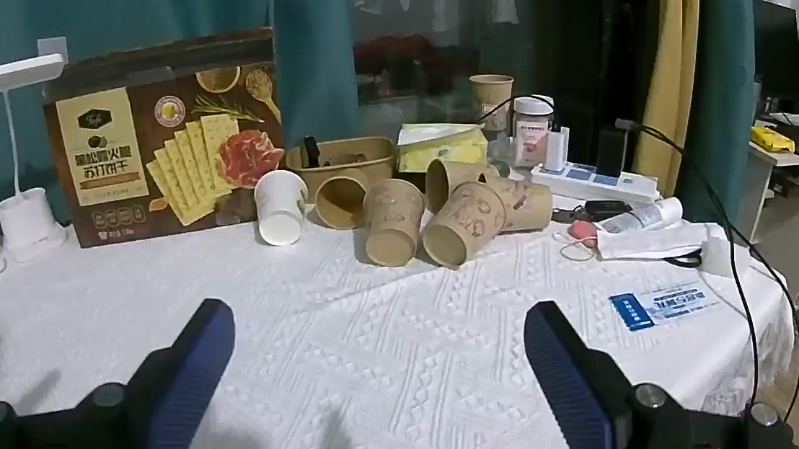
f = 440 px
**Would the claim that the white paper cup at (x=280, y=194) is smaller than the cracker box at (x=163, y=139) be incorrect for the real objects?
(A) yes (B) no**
B

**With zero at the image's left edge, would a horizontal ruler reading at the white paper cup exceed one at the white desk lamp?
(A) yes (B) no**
A

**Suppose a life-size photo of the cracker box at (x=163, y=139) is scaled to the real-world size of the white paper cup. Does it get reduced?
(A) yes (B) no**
A

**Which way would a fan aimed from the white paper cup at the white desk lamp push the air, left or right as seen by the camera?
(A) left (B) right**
A

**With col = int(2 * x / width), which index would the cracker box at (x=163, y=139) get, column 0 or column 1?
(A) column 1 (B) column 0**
B

